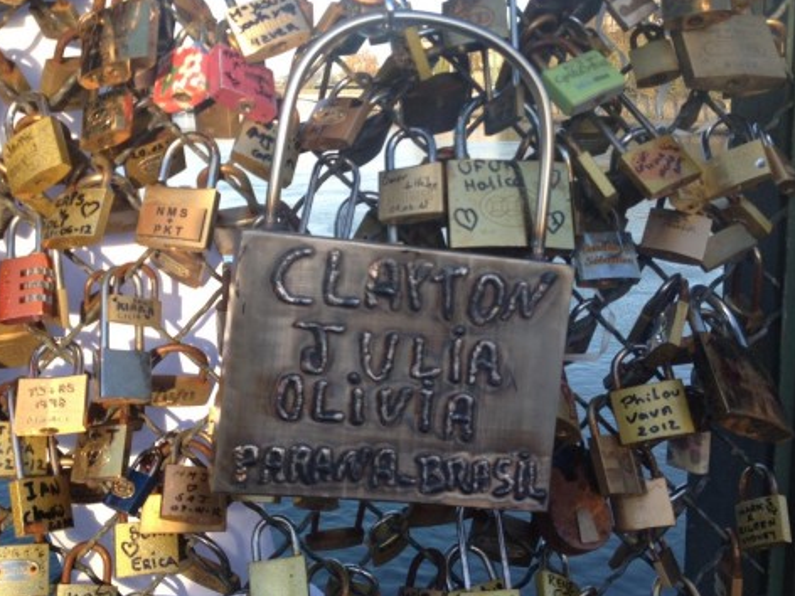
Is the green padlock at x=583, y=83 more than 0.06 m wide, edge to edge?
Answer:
nope
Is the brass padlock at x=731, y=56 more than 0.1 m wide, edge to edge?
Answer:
nope
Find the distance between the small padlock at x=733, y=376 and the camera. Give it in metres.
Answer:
0.601 m
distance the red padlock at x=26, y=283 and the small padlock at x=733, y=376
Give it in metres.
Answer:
0.363 m
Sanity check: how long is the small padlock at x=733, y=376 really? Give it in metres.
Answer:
0.088 m
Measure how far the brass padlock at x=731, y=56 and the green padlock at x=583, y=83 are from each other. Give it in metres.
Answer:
0.080 m
